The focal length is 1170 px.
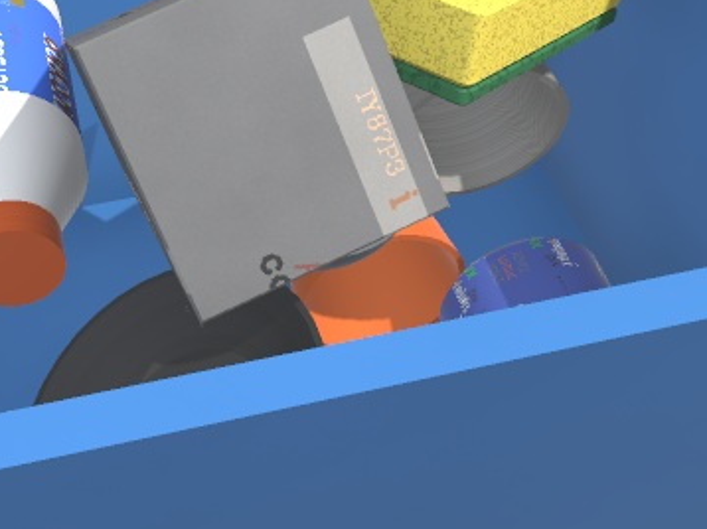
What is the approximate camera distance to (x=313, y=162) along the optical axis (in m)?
0.287

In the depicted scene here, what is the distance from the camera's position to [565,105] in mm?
466

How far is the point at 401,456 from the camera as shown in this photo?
27.3 centimetres

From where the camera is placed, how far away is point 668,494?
1.075 feet

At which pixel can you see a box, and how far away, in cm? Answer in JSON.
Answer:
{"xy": [259, 123], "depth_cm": 28.2}
